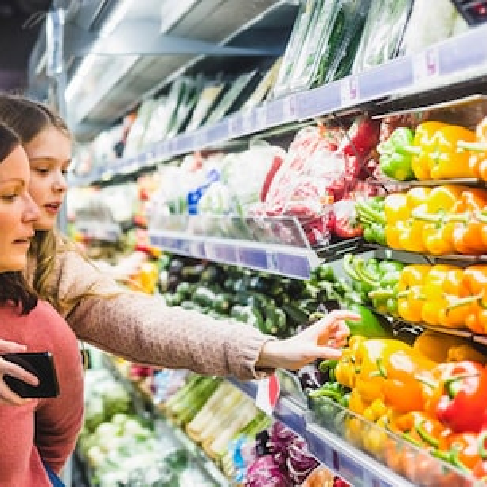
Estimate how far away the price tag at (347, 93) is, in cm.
187.9
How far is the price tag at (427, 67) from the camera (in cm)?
153.1
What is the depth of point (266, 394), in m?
2.219
